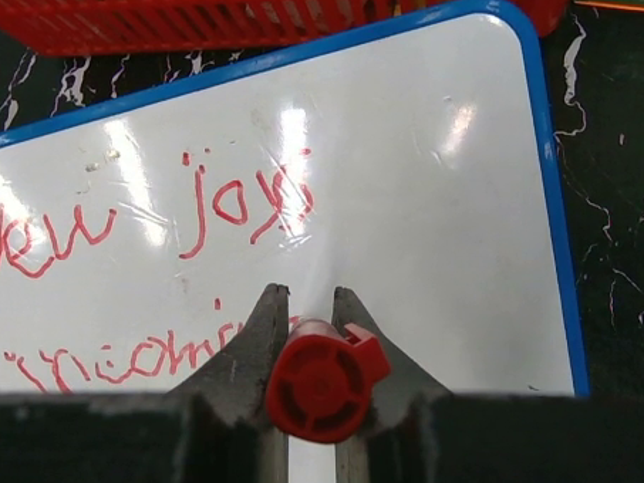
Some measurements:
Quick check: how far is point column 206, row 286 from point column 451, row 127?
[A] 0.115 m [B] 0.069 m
A
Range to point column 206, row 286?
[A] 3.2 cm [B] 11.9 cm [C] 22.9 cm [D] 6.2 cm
C
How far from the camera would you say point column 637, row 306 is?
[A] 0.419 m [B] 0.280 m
B
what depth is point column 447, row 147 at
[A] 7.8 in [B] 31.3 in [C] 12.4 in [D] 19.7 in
A
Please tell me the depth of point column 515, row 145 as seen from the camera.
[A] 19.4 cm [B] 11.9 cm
A
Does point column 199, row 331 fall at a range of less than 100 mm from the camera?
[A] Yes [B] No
B
